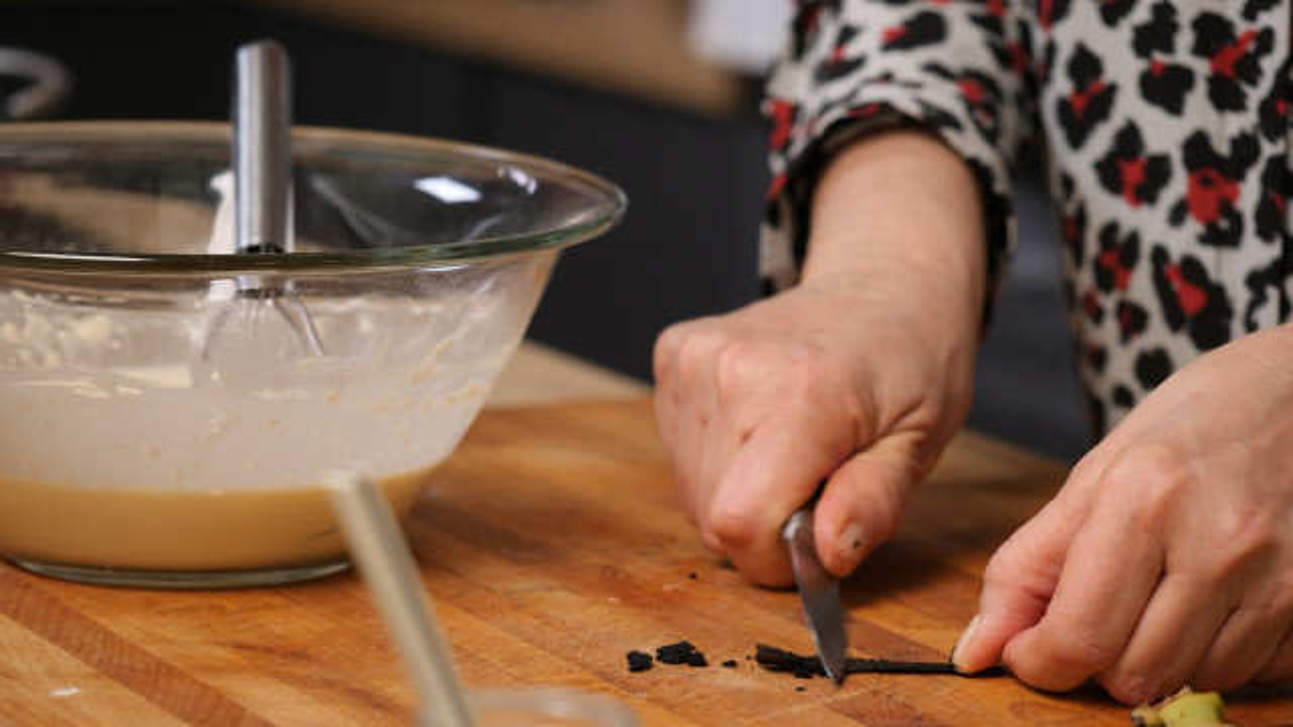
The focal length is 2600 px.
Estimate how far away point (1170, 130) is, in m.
1.010
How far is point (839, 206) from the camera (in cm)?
95.1
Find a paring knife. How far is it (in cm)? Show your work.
Position in the image: (817, 594)
Edges: (794, 513), (841, 683)
Span in the image = √((841 - 794)² + (683 - 513)²) = 176 px
Physical span ≈ 5.5 cm
Depth = focal length · physical span / span in the image = 2600 · 5.5 / 176 = 81.2 cm
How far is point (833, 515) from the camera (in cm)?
82.2
